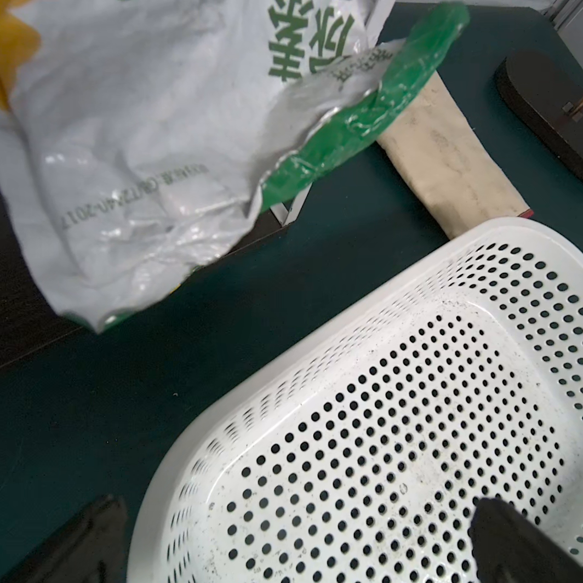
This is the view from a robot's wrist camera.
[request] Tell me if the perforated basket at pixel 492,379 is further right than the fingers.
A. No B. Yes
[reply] B
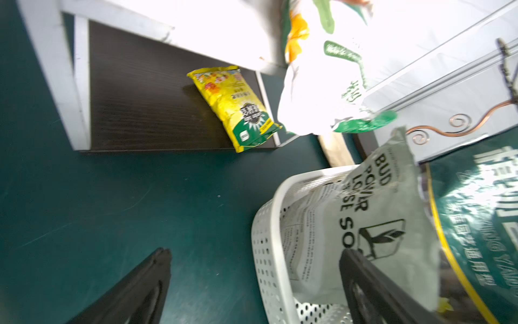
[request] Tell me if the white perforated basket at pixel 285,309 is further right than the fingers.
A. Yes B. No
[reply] A
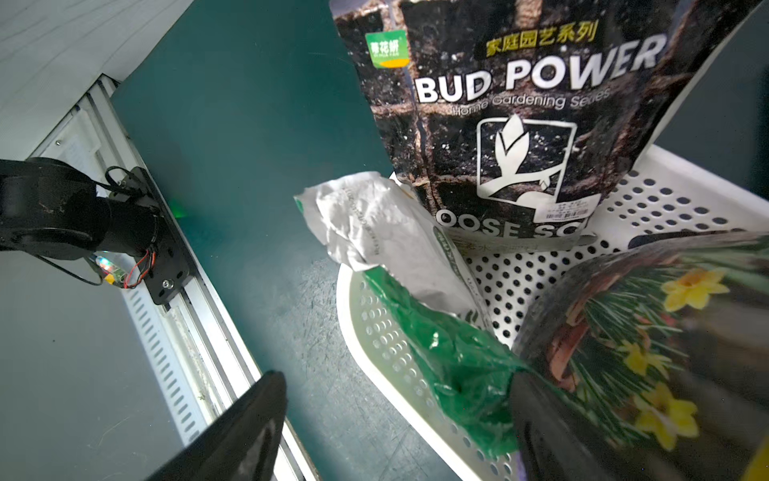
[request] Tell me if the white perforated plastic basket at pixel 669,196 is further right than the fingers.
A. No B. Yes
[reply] B
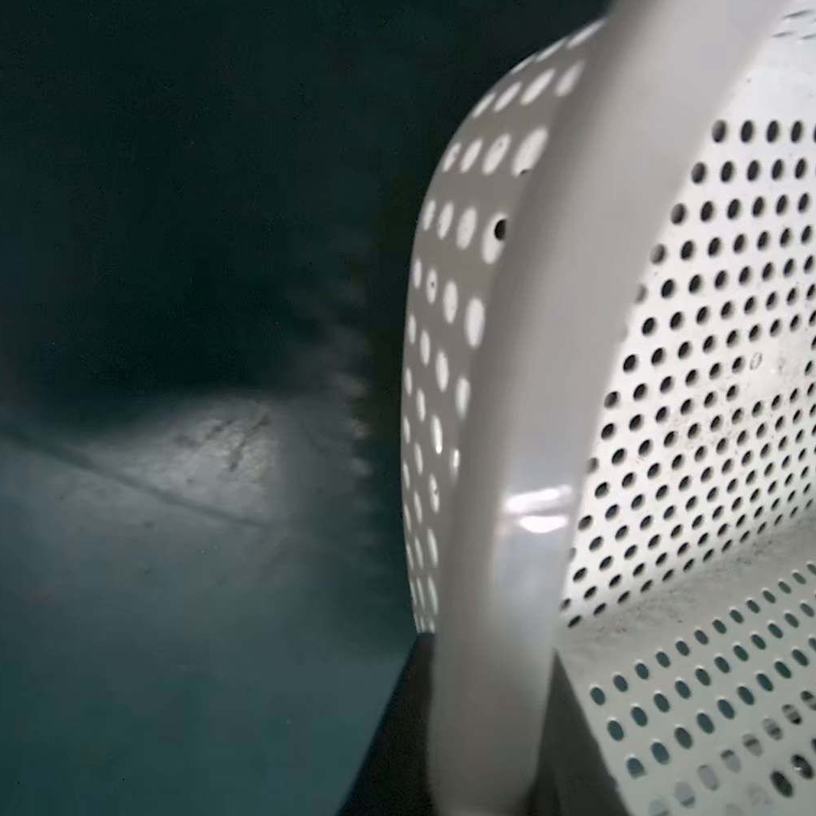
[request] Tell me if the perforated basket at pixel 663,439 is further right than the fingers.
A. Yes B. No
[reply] A
